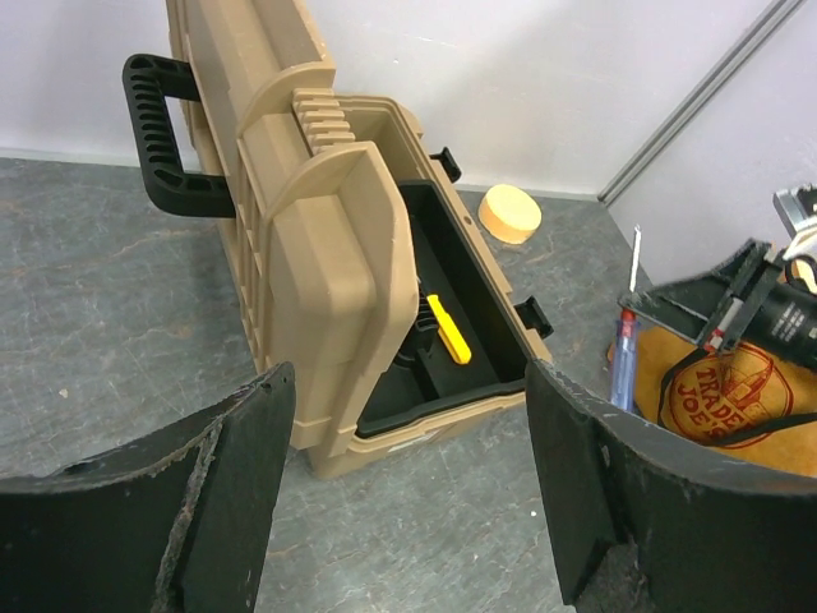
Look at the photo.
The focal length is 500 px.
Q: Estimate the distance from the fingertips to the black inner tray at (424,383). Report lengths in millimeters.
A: 342 millimetres in a straight line.
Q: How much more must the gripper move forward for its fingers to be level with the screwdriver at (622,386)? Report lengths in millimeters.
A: 175 millimetres along the approach axis.
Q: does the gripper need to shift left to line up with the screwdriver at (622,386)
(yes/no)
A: no
